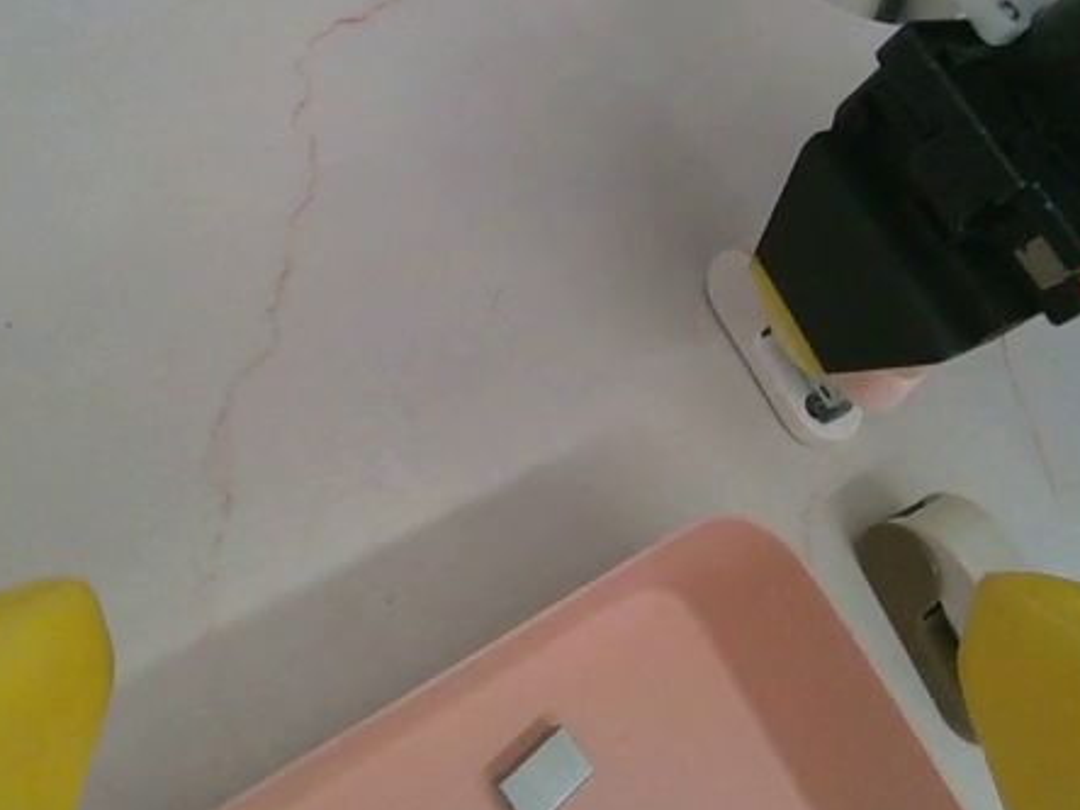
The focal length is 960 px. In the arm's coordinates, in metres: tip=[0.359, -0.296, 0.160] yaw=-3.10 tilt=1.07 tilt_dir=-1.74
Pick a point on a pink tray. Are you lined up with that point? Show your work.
Pink tray: at (738, 726)
Spot straight below the gripper: (306, 769)
Offset right in the picture ≈ 0.107 m
Offset up in the picture ≈ 0.014 m
Picture right, in the arm's axes = (cos(yaw), sin(yaw)) = (cos(-3.10), sin(-3.10)) = (-0.999, -0.042)
Picture up, in the arm's axes = (-sin(yaw), cos(yaw)) = (0.042, -0.999)
Move = offset right · picture right + offset up · picture up = 0.107 · (-0.999, -0.042) + 0.014 · (0.042, -0.999) = (-0.106, -0.018) m
New position = tip + move = (0.359, -0.296) + (-0.106, -0.018) = (0.253, -0.314) m
Length of the move = √((-0.106)² + (-0.018)²) = 0.108 m
Lined up (within 0.02 m)? 0.108 ≥ 0.02, so no
